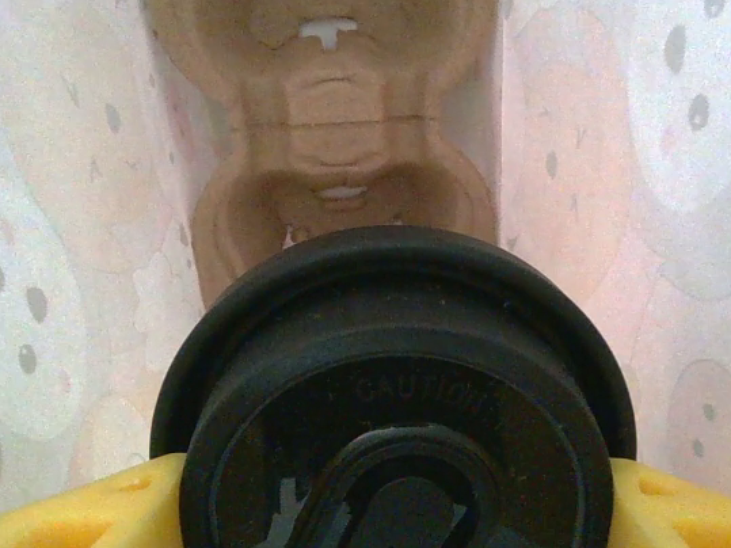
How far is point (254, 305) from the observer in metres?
0.09

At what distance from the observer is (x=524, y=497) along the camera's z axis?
78 mm

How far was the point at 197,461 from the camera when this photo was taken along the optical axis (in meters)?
0.08

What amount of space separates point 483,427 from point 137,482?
5.4 centimetres

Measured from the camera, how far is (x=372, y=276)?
0.09 metres

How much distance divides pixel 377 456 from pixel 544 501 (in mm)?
27

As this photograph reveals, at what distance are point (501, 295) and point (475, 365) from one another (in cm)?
1.7

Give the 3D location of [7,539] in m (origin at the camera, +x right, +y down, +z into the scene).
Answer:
(-0.045, 0.034, 0.069)

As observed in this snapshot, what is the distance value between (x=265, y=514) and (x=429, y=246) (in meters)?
0.05

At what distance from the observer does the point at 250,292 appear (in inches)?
3.42

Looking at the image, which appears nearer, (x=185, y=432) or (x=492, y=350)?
(x=492, y=350)

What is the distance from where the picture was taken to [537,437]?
7.6 centimetres

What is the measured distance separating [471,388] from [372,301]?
1.9cm

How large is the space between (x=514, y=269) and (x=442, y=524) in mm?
40

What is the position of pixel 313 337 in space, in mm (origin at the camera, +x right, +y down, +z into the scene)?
(-7, 9, 75)

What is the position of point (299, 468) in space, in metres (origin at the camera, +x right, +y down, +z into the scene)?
(-0.010, 0.029, 0.079)

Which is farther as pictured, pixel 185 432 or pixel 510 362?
pixel 185 432

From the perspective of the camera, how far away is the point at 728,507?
7.0 centimetres

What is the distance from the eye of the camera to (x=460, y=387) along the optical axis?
0.07 m

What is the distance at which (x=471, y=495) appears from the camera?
0.08 meters
